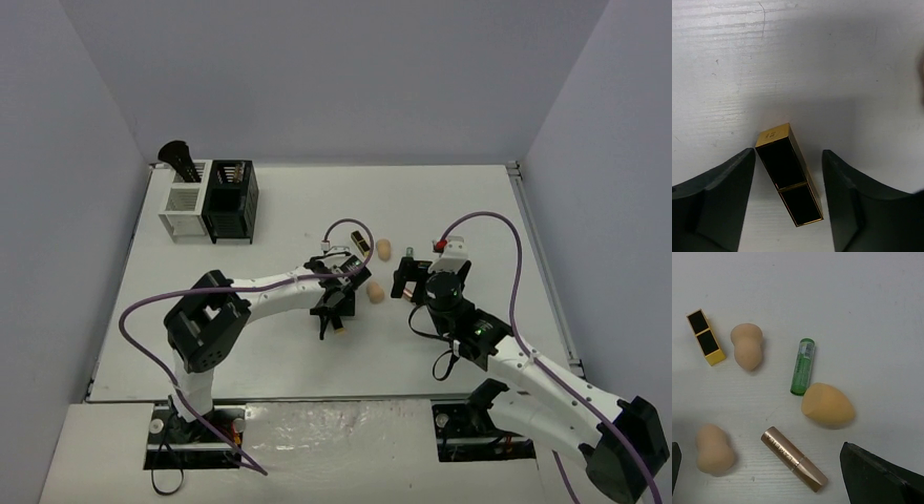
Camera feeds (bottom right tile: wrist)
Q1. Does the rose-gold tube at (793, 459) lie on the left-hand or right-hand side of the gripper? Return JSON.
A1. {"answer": "right"}

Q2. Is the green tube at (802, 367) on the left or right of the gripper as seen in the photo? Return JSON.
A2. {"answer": "right"}

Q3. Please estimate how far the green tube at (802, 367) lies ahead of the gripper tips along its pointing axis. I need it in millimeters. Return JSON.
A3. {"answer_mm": 154}

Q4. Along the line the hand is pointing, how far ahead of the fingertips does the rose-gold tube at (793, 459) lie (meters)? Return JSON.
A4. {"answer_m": 0.058}

